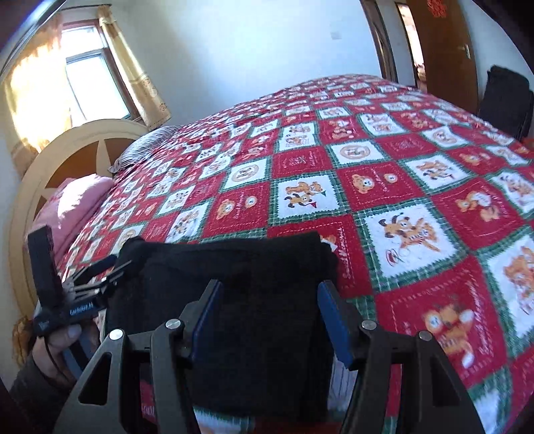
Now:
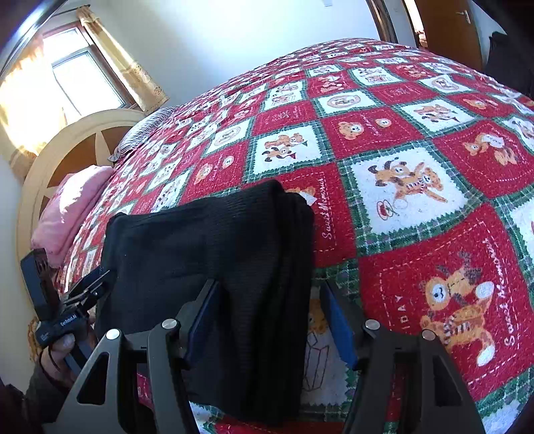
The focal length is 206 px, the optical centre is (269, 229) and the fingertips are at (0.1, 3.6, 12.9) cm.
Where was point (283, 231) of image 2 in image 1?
[319, 275]
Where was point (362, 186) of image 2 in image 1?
[374, 237]
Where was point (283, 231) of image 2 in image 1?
[319, 274]
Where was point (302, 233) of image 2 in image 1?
[330, 276]
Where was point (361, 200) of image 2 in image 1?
[374, 248]
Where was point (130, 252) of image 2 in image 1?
[159, 279]
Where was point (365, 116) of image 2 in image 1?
[375, 171]
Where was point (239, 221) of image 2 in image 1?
[279, 264]
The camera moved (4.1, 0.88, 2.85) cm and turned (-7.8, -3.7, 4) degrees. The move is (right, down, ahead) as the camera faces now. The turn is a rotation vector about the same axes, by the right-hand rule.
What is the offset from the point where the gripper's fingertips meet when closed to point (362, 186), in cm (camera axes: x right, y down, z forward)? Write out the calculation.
In image 1: (374, 237)
Lens distortion: too large to triangulate
Estimated depth ≈ 13.9 cm
Right of the camera ≈ 6.9 cm
Down from the camera ≈ -3.2 cm
From the fingertips = (right, down, depth) - fingertips = (6.9, -3.2, 13.9) - (0.1, 3.6, 12.9) = (6.8, -6.8, 1.0) cm
Is that point where the fingertips would close? no
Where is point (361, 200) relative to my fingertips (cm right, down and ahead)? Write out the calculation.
In image 1: (374, 248)
Lens distortion: too large to triangulate
Estimated depth ≈ 13.2 cm
Right of the camera ≈ 6.5 cm
Down from the camera ≈ -2.1 cm
From the fingertips = (right, down, depth) - fingertips = (6.5, -2.1, 13.2) - (0.1, 3.6, 12.9) = (6.4, -5.7, 0.3) cm
Is that point where the fingertips would close? no
